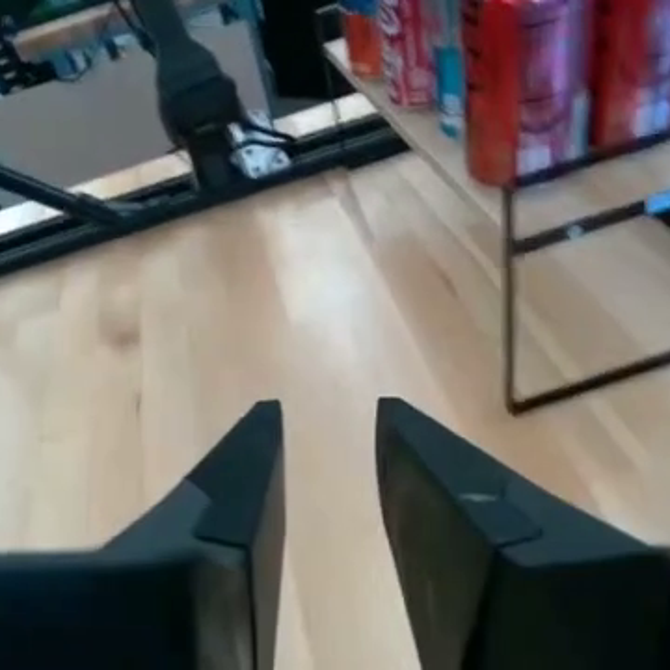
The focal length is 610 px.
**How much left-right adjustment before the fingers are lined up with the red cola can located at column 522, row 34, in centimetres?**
The TCP must translate sideways to align with the red cola can located at column 522, row 34, by 11.1 cm to the right.

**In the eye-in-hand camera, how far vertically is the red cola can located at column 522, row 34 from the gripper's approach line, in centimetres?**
Aligning the fingers with the red cola can located at column 522, row 34, as seen in the wrist camera, takes a vertical move of 9.0 cm up.

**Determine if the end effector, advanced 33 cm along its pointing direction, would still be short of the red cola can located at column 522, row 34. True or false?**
False.

